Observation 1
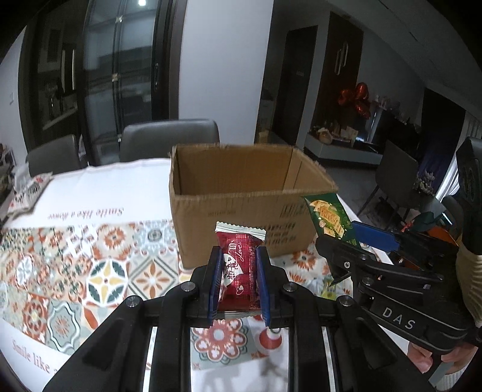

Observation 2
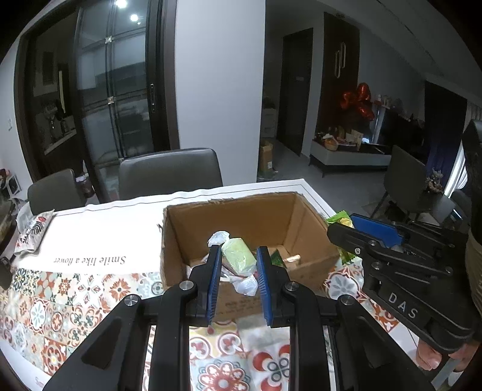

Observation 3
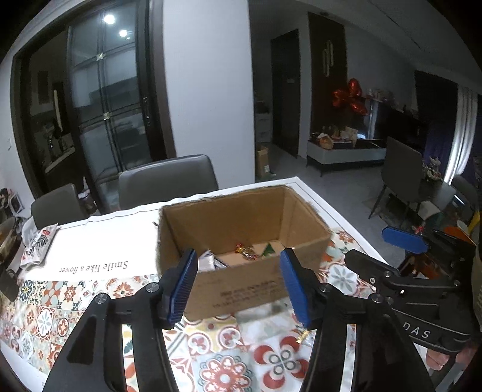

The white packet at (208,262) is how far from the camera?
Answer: The white packet at (208,262) sits about 13.5 inches away.
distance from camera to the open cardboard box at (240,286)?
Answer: Looks like 9.0 inches.
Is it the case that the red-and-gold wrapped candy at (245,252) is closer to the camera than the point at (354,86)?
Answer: yep
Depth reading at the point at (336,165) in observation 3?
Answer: Close to 92.5 inches.
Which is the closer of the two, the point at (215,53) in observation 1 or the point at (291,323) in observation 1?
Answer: It's the point at (291,323) in observation 1.
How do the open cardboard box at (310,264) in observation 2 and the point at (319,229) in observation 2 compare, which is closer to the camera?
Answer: The open cardboard box at (310,264) in observation 2 sits closer.
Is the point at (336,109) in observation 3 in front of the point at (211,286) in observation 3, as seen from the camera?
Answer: nope
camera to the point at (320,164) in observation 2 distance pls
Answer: That's 90.4 inches.
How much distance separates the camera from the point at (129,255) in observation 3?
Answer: Around 15.9 inches.
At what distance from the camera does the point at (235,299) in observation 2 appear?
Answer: The camera is 8.3 inches from the point at (235,299) in observation 2.
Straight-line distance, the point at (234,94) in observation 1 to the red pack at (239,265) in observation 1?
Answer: Best guess: 52.8 inches.
